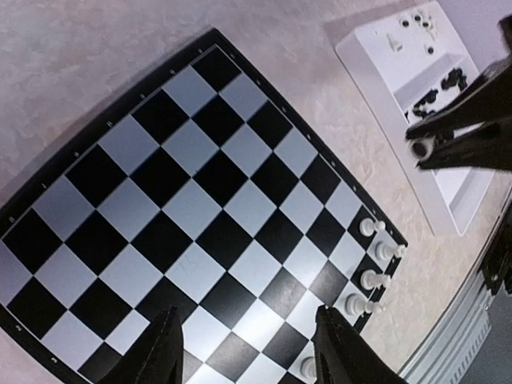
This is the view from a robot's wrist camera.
Is the cream-white pawn near <384, 251> still farther away than 9 cm along the line the tool tip is pointing? Return a boolean. True
Is the board near <198, 200> still farther away than 20 cm along the line the tool tip is pointing? Return a boolean. False
Is the white pawn near <357, 305> still farther away than 30 cm along the line the tool tip is pointing? Return a boolean. False
Where's the cream-white pawn near <384, 251> relative to the claw, left or right? Reply in plain English. The cream-white pawn near <384, 251> is positioned to the gripper's right.
